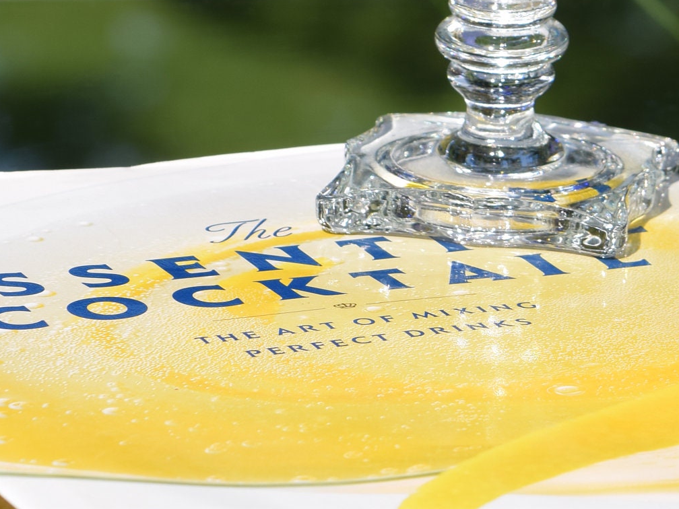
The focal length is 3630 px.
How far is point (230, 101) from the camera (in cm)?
74.0
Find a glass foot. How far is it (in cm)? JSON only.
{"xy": [502, 200], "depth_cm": 64.3}
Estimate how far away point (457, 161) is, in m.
0.66
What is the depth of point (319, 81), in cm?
75.1
